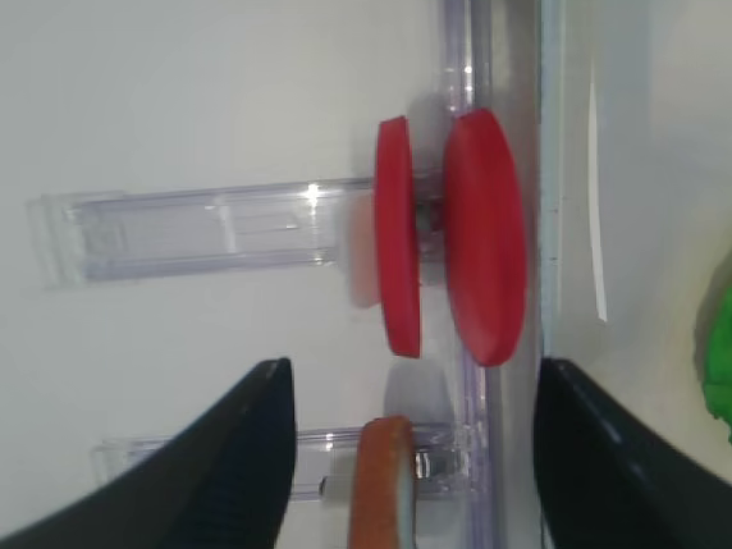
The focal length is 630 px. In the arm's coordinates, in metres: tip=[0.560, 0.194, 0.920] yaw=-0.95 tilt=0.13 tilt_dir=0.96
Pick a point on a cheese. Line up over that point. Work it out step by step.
Cheese: pixel (381, 499)
Going straight down, the gripper lands at: (421, 284)
Offset right in the picture ≈ -0.013 m
Offset up in the picture ≈ -0.077 m
Picture right, in the arm's axes = (cos(yaw), sin(yaw)) = (cos(-0.95), sin(-0.95)) = (0.582, -0.813)
Picture up, in the arm's axes = (-sin(yaw), cos(yaw)) = (0.813, 0.582)
Move = offset right × picture right + offset up × picture up = -0.013 × (0.582, -0.813) + (-0.077) × (0.813, 0.582) = (-0.070, -0.034) m
Target = tip + move = (0.560, 0.194) + (-0.070, -0.034) = (0.490, 0.160) m
Length of the move = √((-0.070)² + (-0.034)²) = 0.078 m
Lined up to begin with (within 0.02 m)? 0.078 ≥ 0.02, so no
